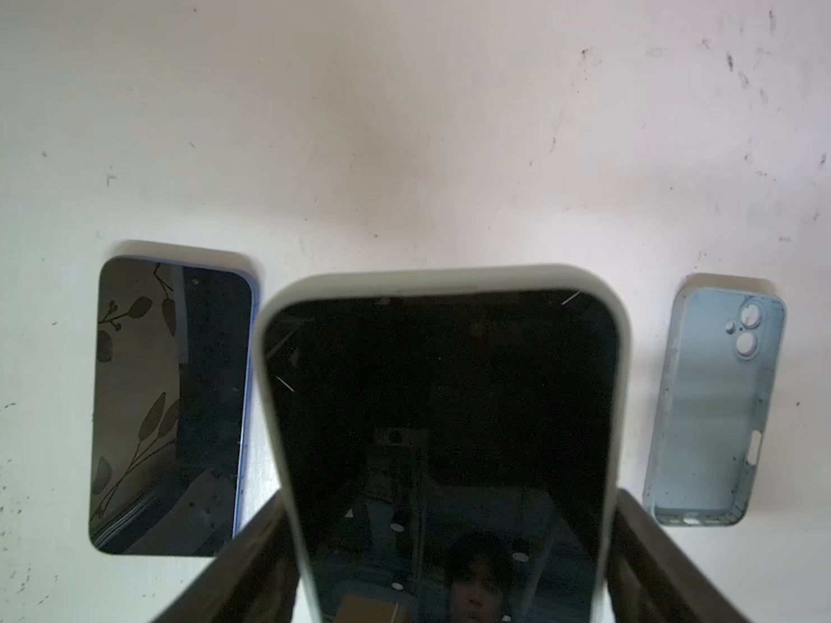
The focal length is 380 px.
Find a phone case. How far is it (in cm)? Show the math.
Pixel: (725, 336)
Edge pixels: (694, 525), (732, 290)
Apparent size = √((732 - 694)² + (525 - 290)²) = 238 px
Real size ≈ 15.2 cm
Distance = focal length × real size / apparent size = 380 × 15.2 / 238 = 24.3 cm
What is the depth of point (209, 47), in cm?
18.7
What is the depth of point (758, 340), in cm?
24.9
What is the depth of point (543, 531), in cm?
9.4
